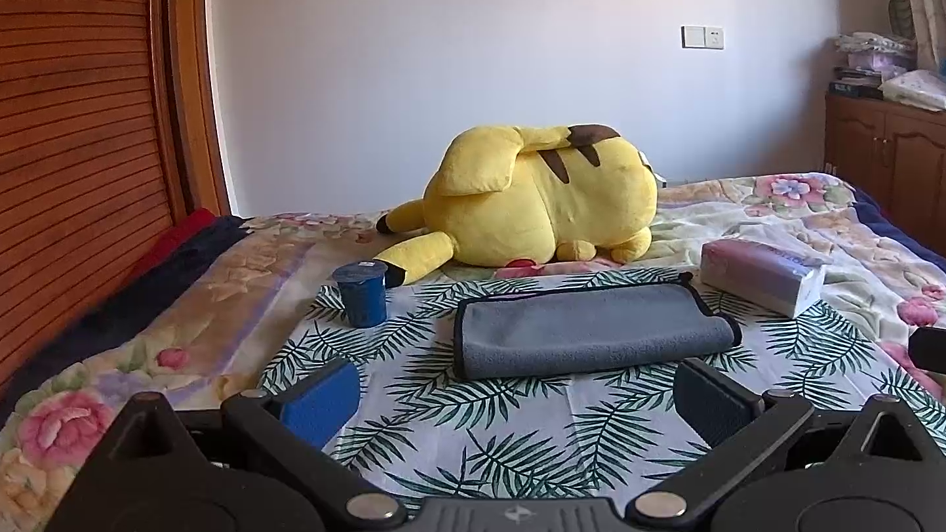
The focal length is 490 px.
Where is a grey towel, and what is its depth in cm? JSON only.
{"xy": [560, 332], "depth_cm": 49.7}
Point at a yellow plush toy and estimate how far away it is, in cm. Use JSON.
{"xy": [509, 193], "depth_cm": 72.9}
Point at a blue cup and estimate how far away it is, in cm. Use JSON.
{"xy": [360, 282], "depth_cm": 53.4}
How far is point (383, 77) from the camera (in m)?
1.626
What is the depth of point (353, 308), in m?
0.547
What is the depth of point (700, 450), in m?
0.338
